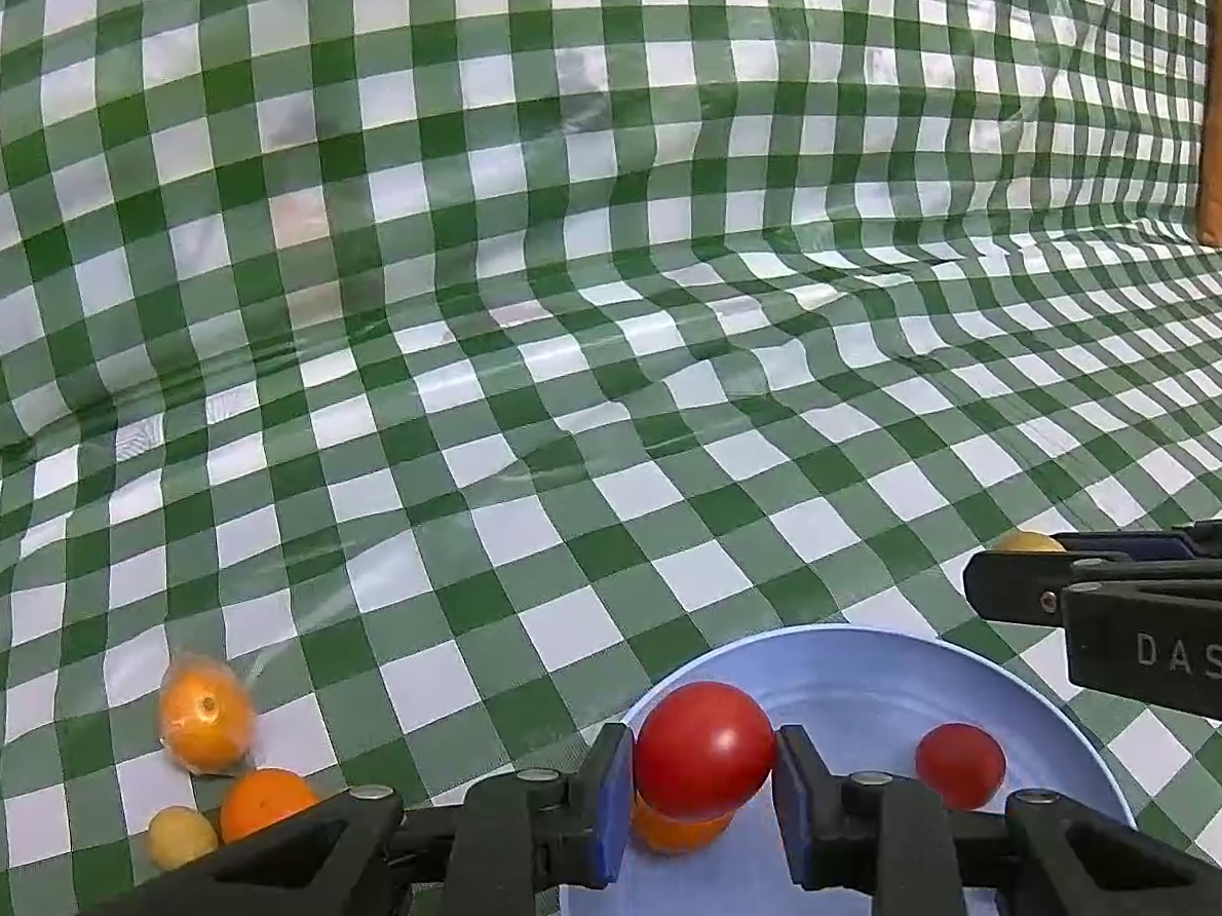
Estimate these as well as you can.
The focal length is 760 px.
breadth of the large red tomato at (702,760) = 2.6 cm
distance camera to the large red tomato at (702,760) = 14.1 cm
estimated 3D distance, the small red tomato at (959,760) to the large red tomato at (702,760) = 14.4 cm
